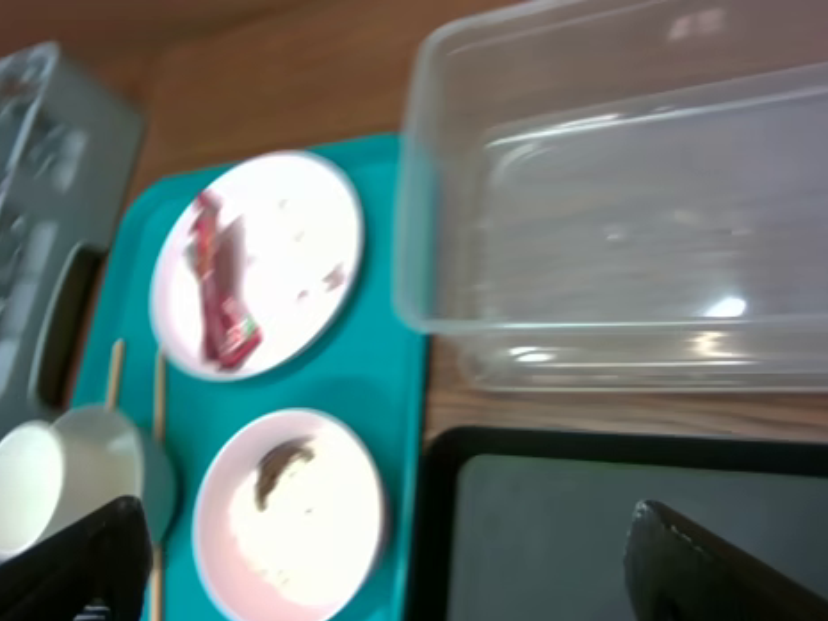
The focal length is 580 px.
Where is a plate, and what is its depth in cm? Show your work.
Pixel: (285, 193)
Opposite edges: (166, 353), (349, 181)
Size in the image = √((349 - 166)² + (353 - 181)²) = 251 px
Physical size ≈ 18.8 cm
Distance from the camera = focal length · physical size / size in the image = 580 · 18.8 / 251 = 43.4 cm
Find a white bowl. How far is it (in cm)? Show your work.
Pixel: (250, 598)
Opposite edges: (213, 597), (362, 447)
Size in the image = √((362 - 213)² + (597 - 447)²) = 211 px
Physical size ≈ 11.9 cm
Distance from the camera = focal length · physical size / size in the image = 580 · 11.9 / 211 = 32.7 cm
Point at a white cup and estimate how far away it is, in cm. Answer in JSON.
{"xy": [72, 463], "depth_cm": 34.0}
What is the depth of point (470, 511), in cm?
32.8
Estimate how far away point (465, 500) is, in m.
0.331
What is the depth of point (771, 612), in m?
0.060
